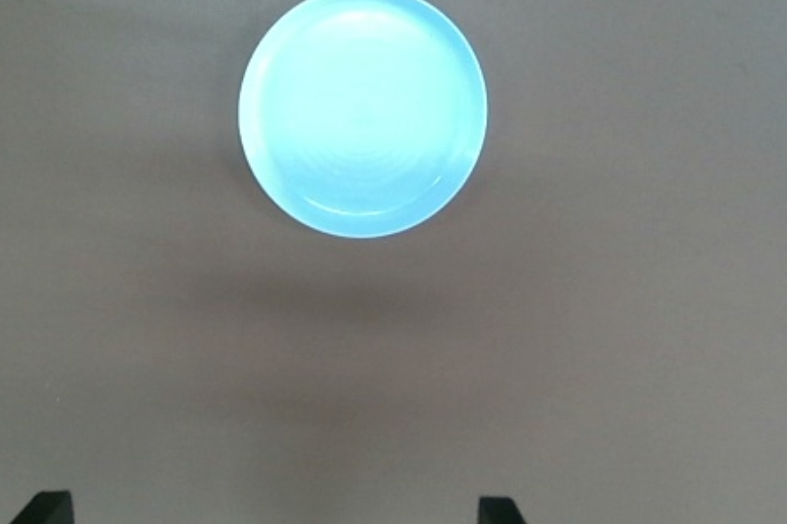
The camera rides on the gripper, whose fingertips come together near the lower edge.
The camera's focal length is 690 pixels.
Prompt: What's the spacing between the jaw tips and the plate at <361, 112>?
Response: about 40.5 cm

